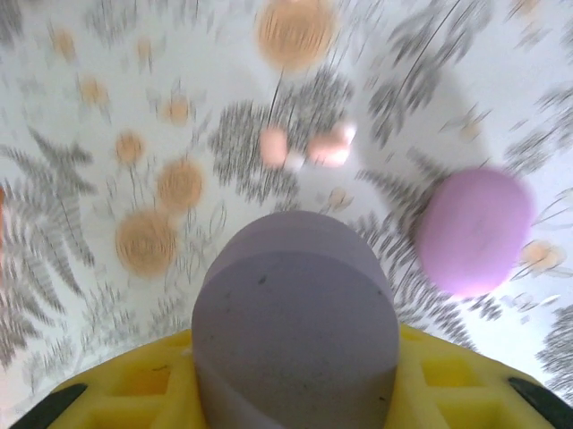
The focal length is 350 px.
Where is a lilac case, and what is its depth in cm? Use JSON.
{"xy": [474, 227], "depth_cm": 14.8}
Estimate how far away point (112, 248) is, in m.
0.21
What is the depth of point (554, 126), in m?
0.16
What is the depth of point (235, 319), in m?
0.07
